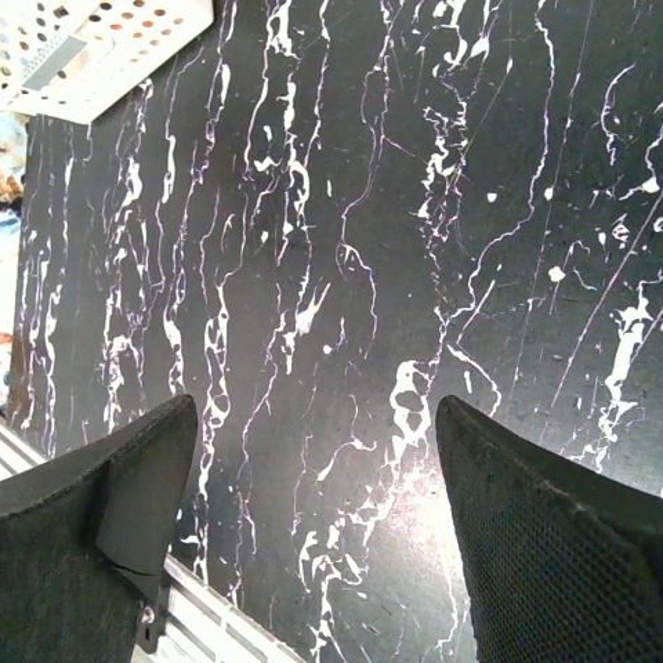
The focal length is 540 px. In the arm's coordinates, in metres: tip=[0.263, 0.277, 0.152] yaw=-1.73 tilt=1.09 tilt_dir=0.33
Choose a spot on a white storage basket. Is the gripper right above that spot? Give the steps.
White storage basket: pixel (68, 58)
Where the gripper would land: (513, 389)
Error right in the picture ≈ -0.286 m
Error up in the picture ≈ 0.225 m
Picture right, in the arm's axes = (cos(yaw), sin(yaw)) = (cos(-1.73), sin(-1.73)) = (-0.159, -0.987)
Picture up, in the arm's axes = (-sin(yaw), cos(yaw)) = (0.987, -0.159)
Move = error right × picture right + error up × picture up = -0.286 × (-0.159, -0.987) + 0.225 × (0.987, -0.159) = (0.268, 0.247) m
New position = tip + move = (0.263, 0.277) + (0.268, 0.247) = (0.531, 0.524) m
Length of the move = √(0.268² + 0.247²) = 0.364 m
Lined up (within 0.02 m)? 0.364 ≥ 0.02, so no
